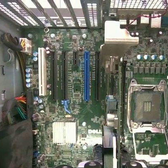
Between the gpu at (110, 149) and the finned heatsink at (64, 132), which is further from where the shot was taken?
the finned heatsink
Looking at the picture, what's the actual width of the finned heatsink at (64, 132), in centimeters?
4.5cm
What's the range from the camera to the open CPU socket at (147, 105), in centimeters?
31.1cm
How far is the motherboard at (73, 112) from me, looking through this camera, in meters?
0.313m
